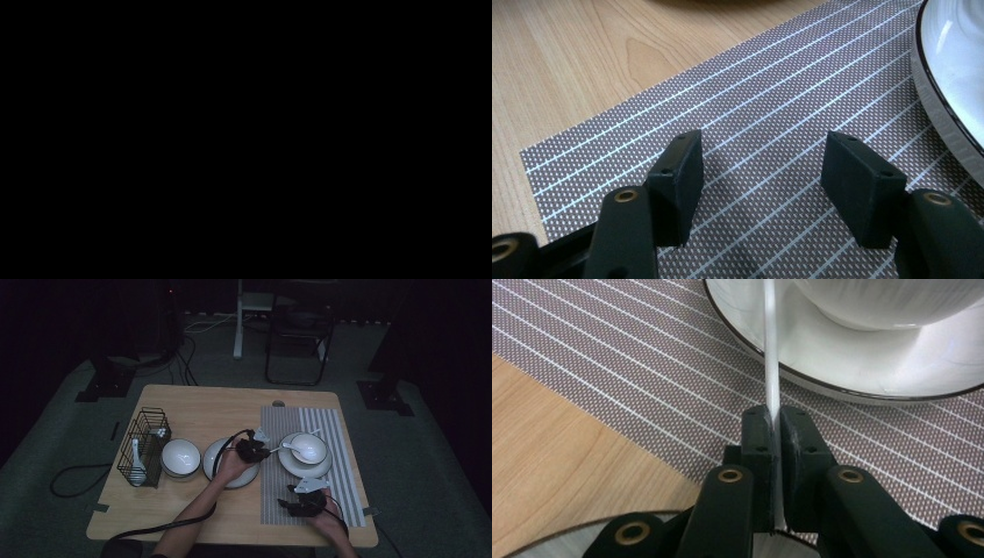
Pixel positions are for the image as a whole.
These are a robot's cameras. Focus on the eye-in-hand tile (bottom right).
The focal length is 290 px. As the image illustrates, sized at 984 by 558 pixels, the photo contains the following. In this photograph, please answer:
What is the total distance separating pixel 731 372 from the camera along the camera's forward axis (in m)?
0.161

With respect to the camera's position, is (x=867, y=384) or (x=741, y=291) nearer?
(x=867, y=384)

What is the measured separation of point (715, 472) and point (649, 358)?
0.113m

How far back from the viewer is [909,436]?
143mm

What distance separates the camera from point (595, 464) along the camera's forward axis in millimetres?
136

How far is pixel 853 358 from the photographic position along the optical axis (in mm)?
155

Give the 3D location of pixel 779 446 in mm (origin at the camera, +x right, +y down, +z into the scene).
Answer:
(14, 10, 99)

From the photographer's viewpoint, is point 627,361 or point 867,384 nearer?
point 867,384

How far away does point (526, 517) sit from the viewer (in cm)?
12.5

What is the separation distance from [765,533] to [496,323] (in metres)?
0.203

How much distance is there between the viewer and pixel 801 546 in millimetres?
75

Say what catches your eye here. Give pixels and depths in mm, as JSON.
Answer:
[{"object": "white spoon", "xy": [771, 335], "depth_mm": 107}]

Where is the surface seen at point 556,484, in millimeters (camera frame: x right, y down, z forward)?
(-82, 30, 132)

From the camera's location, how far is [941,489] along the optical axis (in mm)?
130

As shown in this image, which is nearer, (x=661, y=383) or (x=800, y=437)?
(x=800, y=437)

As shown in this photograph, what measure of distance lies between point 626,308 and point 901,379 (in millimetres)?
167

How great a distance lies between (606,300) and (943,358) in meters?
0.204

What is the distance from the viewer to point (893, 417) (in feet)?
0.485
